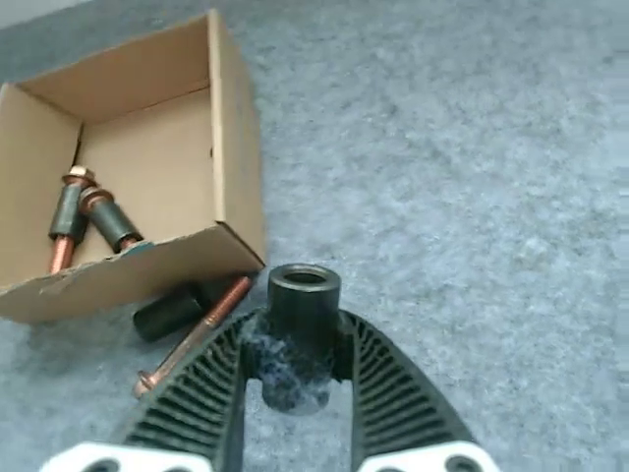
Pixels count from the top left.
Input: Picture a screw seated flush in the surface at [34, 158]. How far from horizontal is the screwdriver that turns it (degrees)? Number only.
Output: 17
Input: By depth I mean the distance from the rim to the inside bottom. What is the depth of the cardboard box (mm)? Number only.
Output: 50
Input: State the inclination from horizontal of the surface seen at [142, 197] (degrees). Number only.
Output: 1
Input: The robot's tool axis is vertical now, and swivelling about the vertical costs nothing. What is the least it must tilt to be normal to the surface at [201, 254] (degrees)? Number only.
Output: 88
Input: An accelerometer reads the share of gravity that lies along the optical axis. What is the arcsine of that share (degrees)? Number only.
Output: 57
